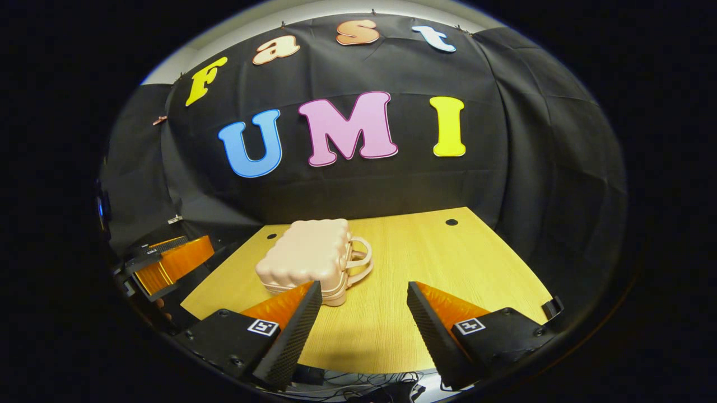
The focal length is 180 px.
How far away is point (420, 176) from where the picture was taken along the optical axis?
28.75 inches

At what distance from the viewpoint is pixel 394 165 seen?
0.707 m

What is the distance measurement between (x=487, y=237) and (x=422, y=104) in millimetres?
640

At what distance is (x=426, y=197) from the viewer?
2.566ft

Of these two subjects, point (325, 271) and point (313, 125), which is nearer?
point (325, 271)

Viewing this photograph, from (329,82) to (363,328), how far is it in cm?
89.1

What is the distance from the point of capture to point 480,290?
0.342 m

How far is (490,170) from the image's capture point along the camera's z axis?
69.8cm

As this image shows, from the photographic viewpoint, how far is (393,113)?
60.0 centimetres

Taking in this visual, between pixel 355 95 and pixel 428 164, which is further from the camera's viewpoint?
pixel 428 164

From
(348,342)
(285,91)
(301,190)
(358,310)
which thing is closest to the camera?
(348,342)

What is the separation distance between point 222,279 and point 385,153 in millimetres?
887

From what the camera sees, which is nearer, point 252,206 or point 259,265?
point 259,265

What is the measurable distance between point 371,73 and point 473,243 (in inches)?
32.49

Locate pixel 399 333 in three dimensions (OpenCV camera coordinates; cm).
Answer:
(8.8, 31.1, 28.9)

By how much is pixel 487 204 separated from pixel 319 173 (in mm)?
861

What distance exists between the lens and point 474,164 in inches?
27.19

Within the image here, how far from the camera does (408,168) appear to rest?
2.332 ft

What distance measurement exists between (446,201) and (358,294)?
628 millimetres

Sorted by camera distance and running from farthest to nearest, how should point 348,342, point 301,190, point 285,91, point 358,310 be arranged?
point 301,190 → point 285,91 → point 358,310 → point 348,342

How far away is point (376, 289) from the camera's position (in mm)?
441

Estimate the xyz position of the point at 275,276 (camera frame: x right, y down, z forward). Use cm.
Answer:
(-20.2, 19.2, 37.4)

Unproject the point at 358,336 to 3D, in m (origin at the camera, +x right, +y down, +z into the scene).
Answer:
(-0.001, 0.324, 0.301)
